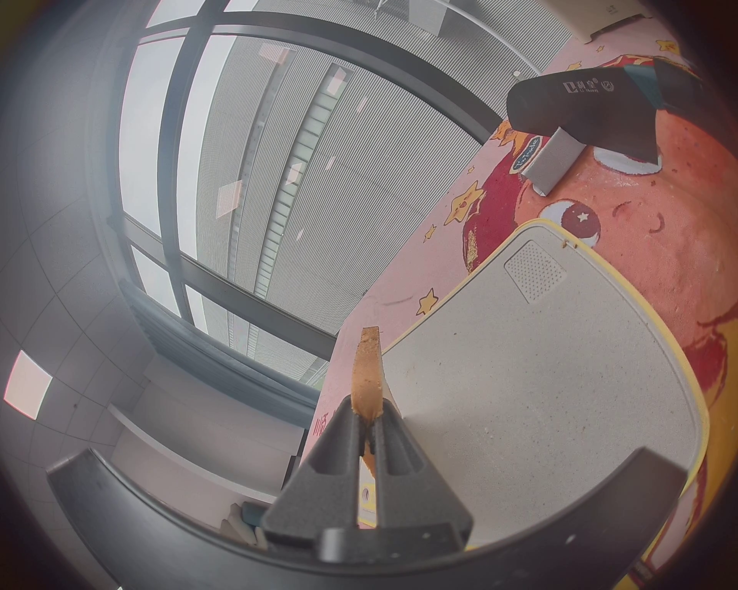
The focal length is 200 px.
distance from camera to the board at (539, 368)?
0.084 metres

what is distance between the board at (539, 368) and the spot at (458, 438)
0.066 metres

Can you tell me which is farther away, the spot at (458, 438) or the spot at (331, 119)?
The spot at (331, 119)

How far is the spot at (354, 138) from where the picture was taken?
0.656 metres

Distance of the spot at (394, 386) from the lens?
0.207 metres

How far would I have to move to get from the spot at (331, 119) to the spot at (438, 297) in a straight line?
0.815 metres

